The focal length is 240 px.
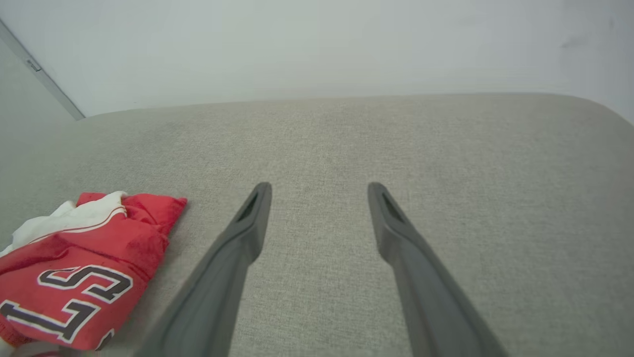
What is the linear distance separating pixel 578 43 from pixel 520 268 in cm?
53.9

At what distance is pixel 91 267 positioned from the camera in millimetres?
180

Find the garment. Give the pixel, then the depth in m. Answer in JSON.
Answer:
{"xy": [75, 267], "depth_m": 0.181}

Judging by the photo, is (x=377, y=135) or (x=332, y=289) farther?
(x=377, y=135)

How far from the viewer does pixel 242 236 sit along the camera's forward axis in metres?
0.08

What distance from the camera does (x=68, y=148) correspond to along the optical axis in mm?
435

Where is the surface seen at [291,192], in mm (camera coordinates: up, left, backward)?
(-19, 27, -265)

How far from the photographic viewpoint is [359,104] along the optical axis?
0.40 metres

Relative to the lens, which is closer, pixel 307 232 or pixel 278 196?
pixel 307 232

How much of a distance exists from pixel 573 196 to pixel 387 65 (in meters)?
0.42

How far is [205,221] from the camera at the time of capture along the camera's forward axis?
0.835 ft

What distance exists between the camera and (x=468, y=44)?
476 mm

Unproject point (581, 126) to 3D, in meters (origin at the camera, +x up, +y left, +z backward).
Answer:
(0.062, -0.342, -0.293)

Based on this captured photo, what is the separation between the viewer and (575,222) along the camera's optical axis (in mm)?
201

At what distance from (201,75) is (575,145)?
29.36 inches

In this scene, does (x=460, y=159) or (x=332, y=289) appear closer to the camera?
(x=332, y=289)

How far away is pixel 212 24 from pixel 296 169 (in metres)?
0.47

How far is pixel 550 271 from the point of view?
177 mm
